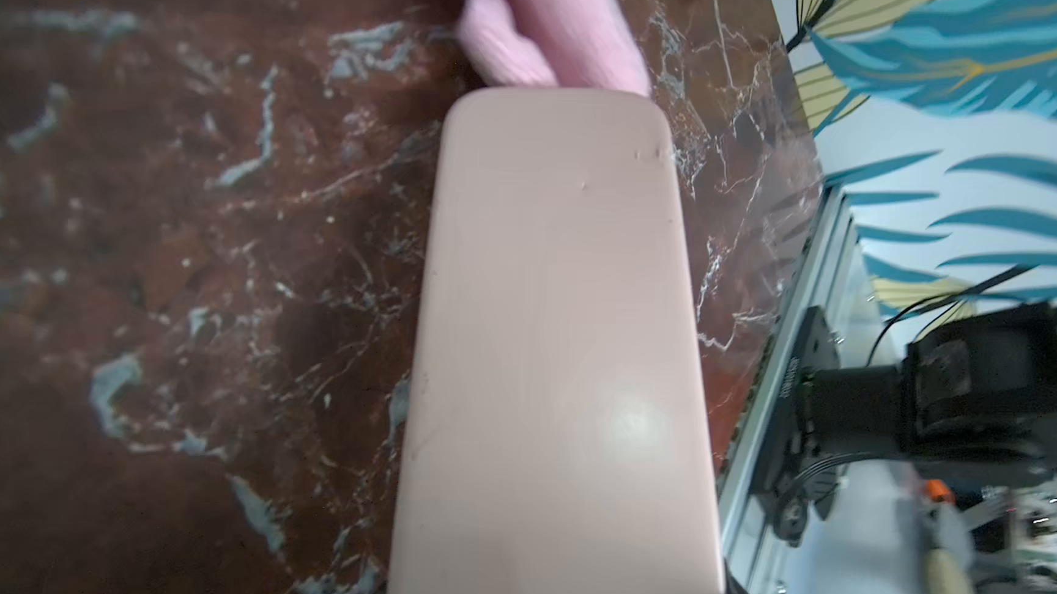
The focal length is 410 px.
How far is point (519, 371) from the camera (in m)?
0.089
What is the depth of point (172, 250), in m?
0.100
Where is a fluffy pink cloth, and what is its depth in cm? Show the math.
Position in the image: (534, 38)
Endpoints: (457, 30), (635, 44)
Apparent span = √((635 - 457)² + (44 - 30)²) = 179 px
True span ≈ 6.5 cm
Distance from the camera = focal length × true span / apparent span = 410 × 6.5 / 179 = 14.9 cm
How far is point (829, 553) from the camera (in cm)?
36.4
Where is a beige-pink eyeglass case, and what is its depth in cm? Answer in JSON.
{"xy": [571, 264], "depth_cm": 9.7}
